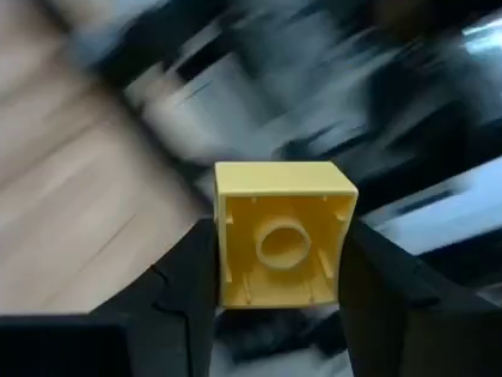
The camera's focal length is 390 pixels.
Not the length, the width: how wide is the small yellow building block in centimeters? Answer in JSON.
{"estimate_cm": 3}
